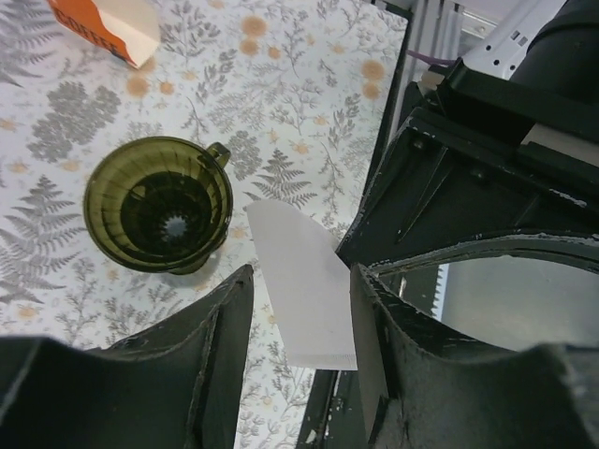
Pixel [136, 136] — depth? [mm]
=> I'd say 491 mm.
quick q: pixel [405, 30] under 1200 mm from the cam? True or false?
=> True.
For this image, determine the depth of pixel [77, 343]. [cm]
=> It's roughly 41.6 cm from the lens.
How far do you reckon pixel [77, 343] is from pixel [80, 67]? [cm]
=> Just about 36.6 cm.
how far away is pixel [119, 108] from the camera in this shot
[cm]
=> Depth: 49.6 cm.
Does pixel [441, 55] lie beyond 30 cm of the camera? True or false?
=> True.
